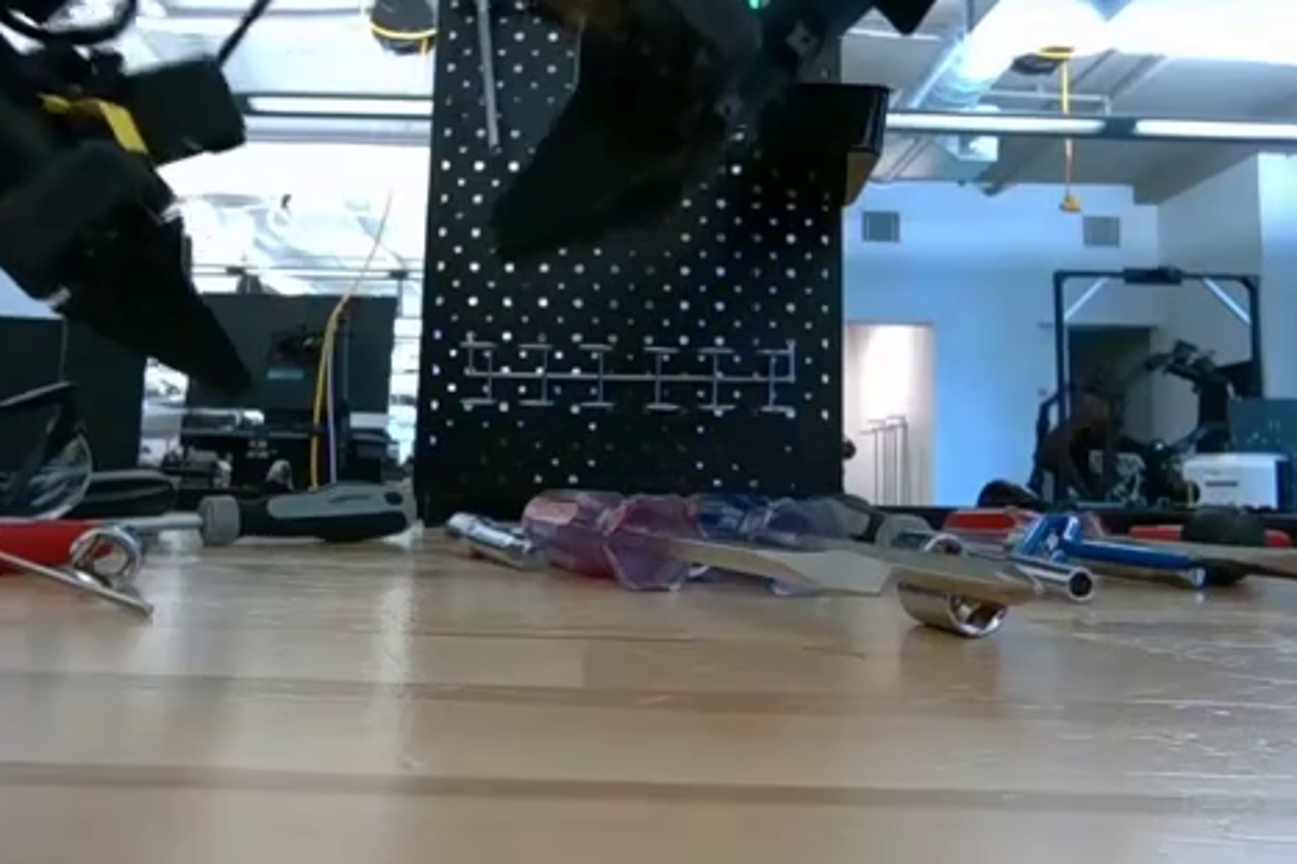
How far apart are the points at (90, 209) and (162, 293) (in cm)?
6.9
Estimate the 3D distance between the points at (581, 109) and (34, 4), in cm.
21.1
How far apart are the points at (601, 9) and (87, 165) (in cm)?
20.4
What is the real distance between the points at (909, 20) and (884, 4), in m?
0.014
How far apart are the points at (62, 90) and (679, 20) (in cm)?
24.1
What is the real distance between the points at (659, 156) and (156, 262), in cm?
20.0
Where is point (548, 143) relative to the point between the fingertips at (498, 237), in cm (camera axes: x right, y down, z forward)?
2.2, -3.0, -2.8
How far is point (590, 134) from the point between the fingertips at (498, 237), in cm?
5.7
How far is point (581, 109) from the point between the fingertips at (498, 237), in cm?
6.2
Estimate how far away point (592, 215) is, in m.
0.395
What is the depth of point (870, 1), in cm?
38.4
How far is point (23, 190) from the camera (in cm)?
28.9
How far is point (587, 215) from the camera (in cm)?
39.4
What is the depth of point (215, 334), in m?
0.372
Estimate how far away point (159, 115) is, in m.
0.363
